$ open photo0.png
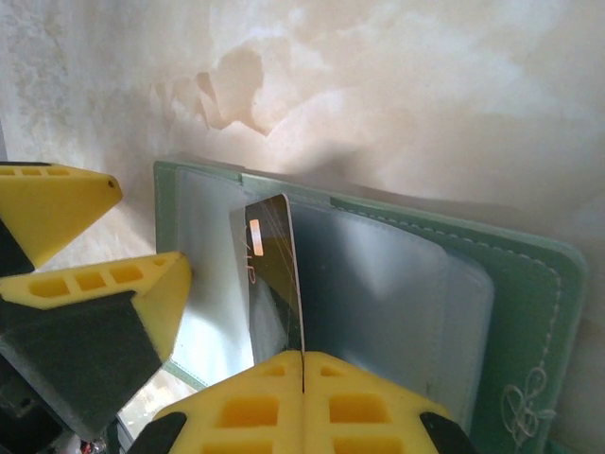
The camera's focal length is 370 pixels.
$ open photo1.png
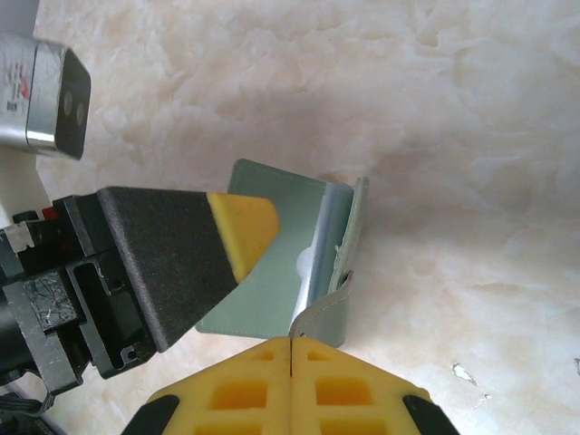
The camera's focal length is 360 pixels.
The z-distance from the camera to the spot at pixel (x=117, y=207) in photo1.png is 11.4 cm.
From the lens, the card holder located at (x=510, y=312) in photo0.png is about 7.5 cm away.
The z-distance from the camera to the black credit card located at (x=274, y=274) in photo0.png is 10.7 cm.
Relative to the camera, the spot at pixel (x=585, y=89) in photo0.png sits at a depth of 6.1 cm.
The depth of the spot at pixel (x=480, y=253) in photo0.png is 7.8 cm.
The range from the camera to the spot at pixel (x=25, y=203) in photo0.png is 18.4 cm.
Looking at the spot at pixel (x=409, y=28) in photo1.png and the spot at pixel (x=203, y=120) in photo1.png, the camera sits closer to the spot at pixel (x=409, y=28) in photo1.png.
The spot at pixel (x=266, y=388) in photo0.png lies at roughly 7.3 cm from the camera.
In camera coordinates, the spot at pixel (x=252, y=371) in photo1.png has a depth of 7.3 cm.
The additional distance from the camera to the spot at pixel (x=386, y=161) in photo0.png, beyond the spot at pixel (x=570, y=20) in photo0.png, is 3.0 cm.
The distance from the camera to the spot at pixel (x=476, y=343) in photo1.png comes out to 17.8 cm.
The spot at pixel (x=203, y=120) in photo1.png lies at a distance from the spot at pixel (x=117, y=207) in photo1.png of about 20.4 cm.
